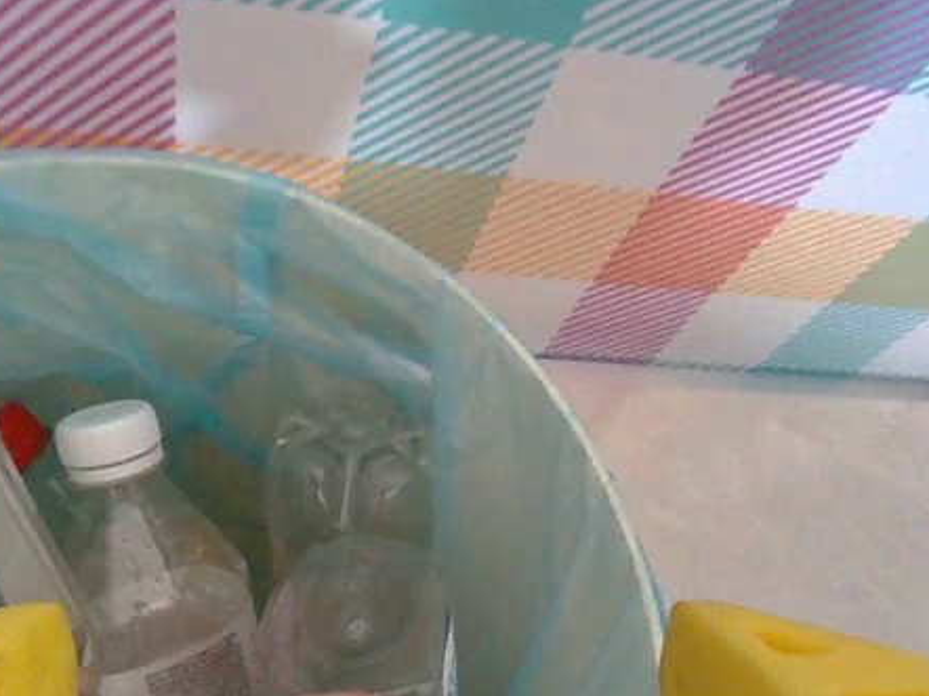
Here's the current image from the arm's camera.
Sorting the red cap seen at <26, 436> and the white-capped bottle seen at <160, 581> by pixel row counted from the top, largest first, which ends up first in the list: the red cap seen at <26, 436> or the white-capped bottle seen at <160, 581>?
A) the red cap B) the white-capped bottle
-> B)
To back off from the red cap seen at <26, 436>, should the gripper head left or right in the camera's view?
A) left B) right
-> B)
